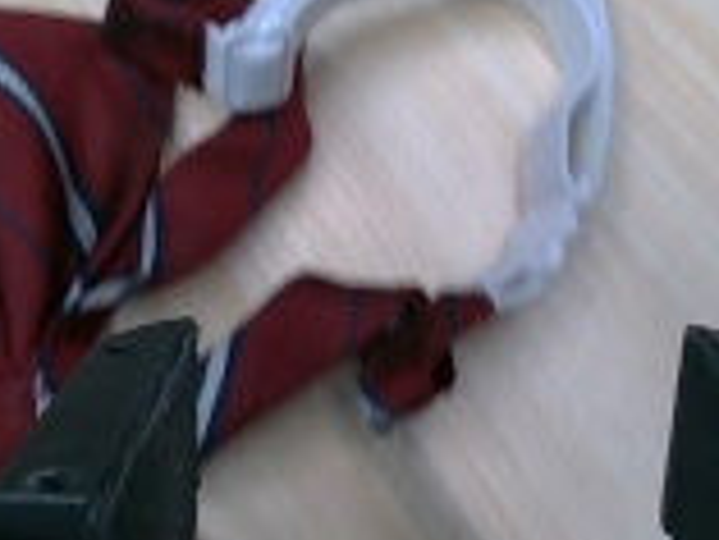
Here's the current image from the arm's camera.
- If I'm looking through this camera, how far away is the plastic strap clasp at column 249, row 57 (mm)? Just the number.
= 147
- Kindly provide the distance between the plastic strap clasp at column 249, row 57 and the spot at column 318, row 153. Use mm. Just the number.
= 23
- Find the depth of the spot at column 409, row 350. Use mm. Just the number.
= 147
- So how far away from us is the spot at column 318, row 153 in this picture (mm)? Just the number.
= 164
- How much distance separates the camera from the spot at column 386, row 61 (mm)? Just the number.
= 169
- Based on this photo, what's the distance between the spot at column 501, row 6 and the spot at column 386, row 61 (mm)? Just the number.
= 22
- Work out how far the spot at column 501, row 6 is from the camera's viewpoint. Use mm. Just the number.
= 173
